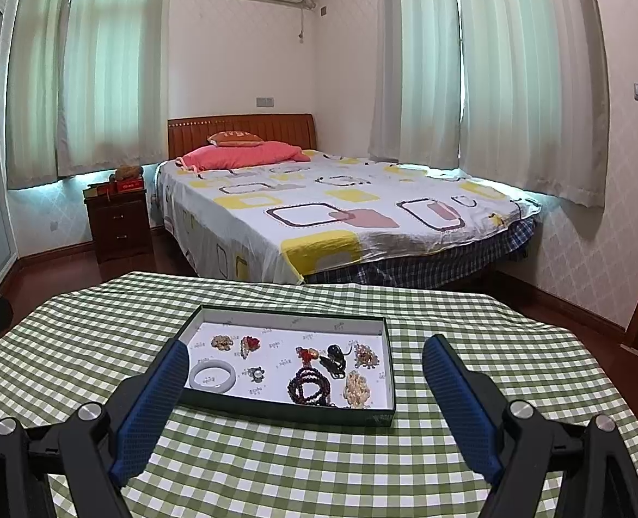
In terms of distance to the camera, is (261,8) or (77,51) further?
(261,8)

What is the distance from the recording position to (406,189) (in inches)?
57.65

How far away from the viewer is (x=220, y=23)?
2.211 meters

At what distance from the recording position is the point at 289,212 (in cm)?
101.2

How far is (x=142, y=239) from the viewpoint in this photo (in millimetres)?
2137

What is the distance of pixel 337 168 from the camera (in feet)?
6.701

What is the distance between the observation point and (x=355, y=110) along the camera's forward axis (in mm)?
2509

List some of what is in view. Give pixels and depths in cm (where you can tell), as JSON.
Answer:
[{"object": "red pendant", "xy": [250, 345], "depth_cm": 51.0}, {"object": "dark bead bracelet", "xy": [309, 387]}, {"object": "shallow dark-rimmed tray", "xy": [369, 419], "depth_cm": 36.4}, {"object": "white jade bangle", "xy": [212, 376]}, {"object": "small silver ring", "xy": [256, 375]}]

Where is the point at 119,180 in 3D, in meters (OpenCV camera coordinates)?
(-1.387, -0.549, 1.983)

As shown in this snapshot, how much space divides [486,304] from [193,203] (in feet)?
4.020

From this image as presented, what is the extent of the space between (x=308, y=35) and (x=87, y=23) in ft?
6.548

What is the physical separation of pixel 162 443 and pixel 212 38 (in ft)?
9.485

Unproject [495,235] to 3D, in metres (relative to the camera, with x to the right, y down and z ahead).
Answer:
(0.733, -0.093, 1.247)

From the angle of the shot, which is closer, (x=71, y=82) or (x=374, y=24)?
(x=71, y=82)

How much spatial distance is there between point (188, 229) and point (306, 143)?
1826 millimetres

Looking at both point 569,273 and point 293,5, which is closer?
point 569,273

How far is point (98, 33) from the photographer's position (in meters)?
1.630

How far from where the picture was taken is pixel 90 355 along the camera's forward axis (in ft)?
1.489
